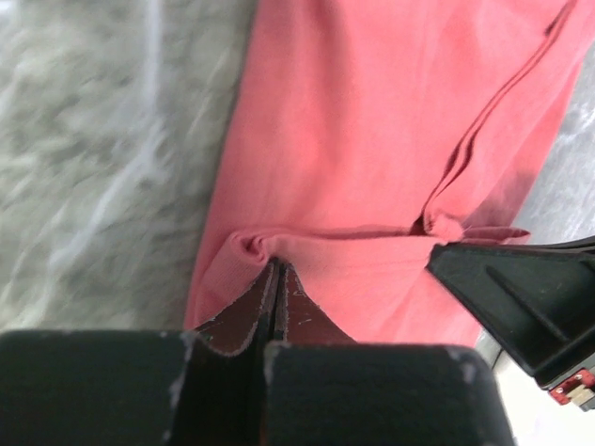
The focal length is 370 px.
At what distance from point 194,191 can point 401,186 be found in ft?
0.364

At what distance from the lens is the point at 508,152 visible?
23.5 cm

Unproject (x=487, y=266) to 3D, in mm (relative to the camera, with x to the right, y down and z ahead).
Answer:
(101, 23, 195)

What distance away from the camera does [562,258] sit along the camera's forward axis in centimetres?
17.9

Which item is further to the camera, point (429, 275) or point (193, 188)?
point (429, 275)

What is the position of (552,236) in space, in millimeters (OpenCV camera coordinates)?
(270, 14, 387)

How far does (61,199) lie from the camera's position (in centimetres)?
10.0

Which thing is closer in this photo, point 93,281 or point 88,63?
point 88,63

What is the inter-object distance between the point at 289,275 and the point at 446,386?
9.7cm

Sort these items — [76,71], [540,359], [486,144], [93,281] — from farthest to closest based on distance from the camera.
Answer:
[486,144] > [540,359] > [93,281] > [76,71]

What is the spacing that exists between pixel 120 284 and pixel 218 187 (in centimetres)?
4.5

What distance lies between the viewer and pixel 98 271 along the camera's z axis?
0.114m

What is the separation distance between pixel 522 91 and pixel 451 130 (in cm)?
6.3

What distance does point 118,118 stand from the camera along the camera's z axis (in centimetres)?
10.1

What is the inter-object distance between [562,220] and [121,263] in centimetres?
43.4

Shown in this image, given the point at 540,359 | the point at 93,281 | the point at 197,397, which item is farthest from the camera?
the point at 540,359

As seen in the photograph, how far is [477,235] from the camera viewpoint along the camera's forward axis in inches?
9.81

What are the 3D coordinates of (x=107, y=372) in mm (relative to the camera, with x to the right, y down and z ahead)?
(-16, 13, 31)

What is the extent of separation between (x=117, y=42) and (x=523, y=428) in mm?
762

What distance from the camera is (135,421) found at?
2.9 cm

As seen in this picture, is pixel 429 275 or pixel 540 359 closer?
pixel 540 359

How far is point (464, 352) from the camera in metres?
0.033

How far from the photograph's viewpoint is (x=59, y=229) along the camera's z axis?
10.3cm
